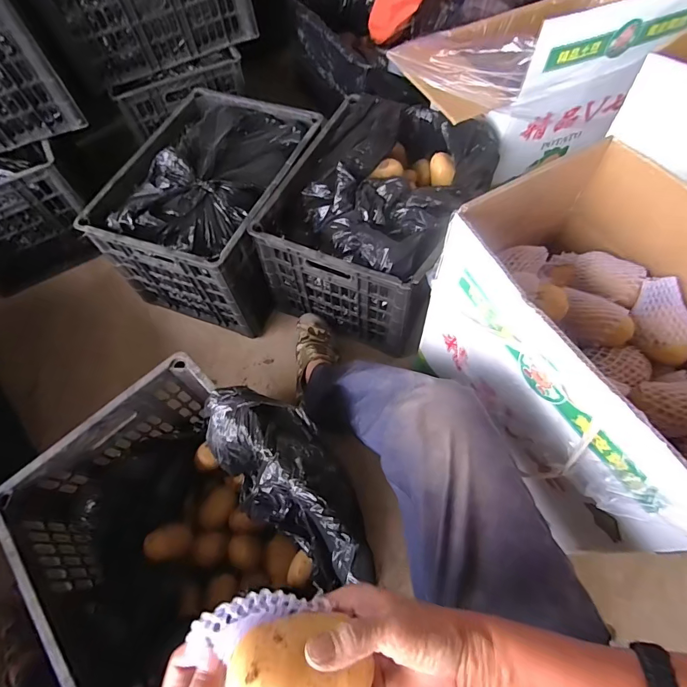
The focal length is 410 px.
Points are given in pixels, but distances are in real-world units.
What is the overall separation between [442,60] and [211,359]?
2.681ft

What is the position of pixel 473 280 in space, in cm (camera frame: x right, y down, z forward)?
(17.3, -8.4, 54.7)

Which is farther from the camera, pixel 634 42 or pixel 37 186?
pixel 37 186

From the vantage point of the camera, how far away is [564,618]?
39.4 centimetres

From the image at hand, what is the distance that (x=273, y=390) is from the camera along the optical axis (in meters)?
0.941

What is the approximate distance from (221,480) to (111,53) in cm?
98.9

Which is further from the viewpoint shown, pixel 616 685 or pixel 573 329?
pixel 573 329

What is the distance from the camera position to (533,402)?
1.739 ft

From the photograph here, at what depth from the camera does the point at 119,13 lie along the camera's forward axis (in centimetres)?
89.9

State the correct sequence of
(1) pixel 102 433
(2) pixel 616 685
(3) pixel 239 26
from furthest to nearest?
1. (3) pixel 239 26
2. (1) pixel 102 433
3. (2) pixel 616 685

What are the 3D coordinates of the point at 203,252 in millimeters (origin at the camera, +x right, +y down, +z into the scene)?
(-293, -189, 858)

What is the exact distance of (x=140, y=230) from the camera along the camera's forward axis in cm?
81.5

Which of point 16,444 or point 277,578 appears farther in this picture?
point 16,444

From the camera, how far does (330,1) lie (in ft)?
3.943

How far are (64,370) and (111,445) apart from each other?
0.448 metres

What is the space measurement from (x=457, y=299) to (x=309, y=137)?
0.545 meters

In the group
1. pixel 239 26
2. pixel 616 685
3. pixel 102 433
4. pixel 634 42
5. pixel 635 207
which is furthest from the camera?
pixel 239 26

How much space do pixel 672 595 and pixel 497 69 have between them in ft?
3.282

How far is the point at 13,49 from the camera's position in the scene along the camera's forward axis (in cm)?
79.0

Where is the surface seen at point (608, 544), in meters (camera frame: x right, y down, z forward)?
(0.347, 0.265, 0.540)

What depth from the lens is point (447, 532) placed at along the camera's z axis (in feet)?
1.405

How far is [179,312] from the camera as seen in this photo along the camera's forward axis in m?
1.033

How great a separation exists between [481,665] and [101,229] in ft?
3.021
